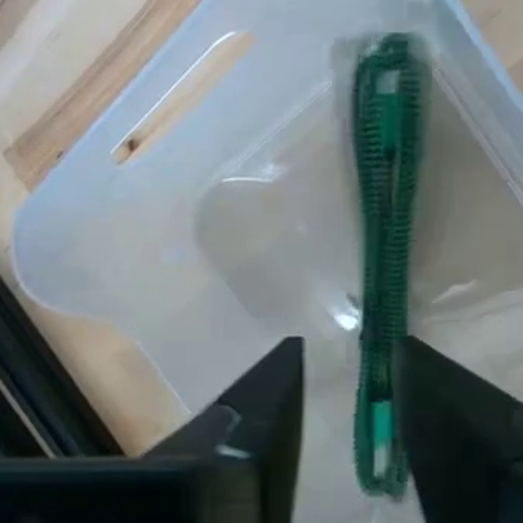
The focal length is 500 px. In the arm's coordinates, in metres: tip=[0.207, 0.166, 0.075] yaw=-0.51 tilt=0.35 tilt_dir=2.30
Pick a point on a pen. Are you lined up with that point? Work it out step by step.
Pen: pixel (379, 273)
Spot straight below the gripper: (418, 272)
Error right in the image: about -0.013 m
Error up in the image: about 0.002 m
Image right, in the arm's axes = (cos(yaw), sin(yaw)) = (cos(-0.51), sin(-0.51)) = (0.873, -0.488)
Image up, in the arm's axes = (-sin(yaw), cos(yaw)) = (0.488, 0.873)
Move = error right * image right + error up * image up = -0.013 * (0.873, -0.488) + 0.002 * (0.488, 0.873) = (-0.010, 0.008) m
Target = tip + move = (0.207, 0.166) + (-0.010, 0.008) = (0.197, 0.174) m
Length of the move = sqrt((-0.010)^2 + 0.008^2) = 0.013 m
Lined up (within 0.02 m)? 0.013 < 0.02, so yes
